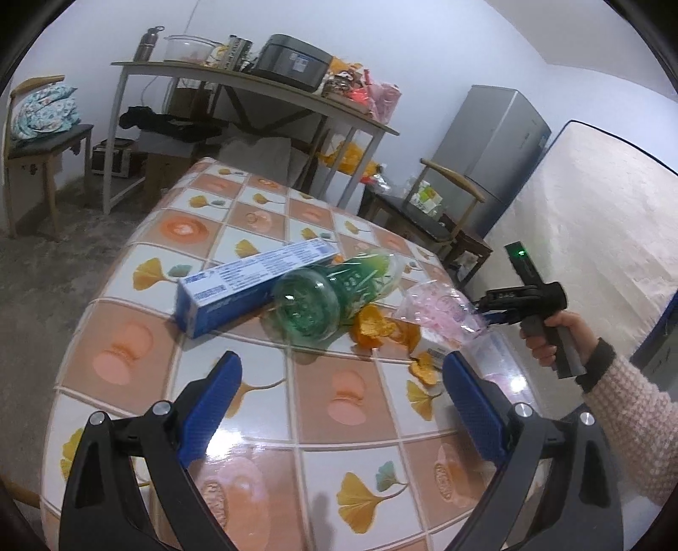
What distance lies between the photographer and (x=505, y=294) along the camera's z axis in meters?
0.288

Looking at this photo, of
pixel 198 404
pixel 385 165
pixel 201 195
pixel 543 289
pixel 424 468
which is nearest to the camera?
pixel 198 404

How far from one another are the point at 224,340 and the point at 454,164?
2.108 metres

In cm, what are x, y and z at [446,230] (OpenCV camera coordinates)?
(59.1, -29.6, 132.6)

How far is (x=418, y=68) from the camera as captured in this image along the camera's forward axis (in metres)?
1.508

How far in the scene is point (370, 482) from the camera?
0.527 feet

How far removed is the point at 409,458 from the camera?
0.625ft

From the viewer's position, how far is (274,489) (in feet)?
0.429

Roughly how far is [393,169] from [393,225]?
0.889 meters

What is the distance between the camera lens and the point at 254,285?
211 millimetres

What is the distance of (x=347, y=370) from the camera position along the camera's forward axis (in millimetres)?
246

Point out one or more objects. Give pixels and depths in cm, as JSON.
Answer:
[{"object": "green printed label", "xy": [359, 281], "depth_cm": 26.1}]

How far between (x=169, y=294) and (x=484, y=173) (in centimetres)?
205.9

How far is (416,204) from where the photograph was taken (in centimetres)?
191.7

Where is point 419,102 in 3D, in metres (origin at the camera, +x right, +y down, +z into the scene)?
(0.677, -1.533, 1.726)

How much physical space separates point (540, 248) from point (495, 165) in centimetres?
70.8

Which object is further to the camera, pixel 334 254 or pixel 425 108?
pixel 425 108

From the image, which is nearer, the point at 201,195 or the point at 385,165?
the point at 201,195
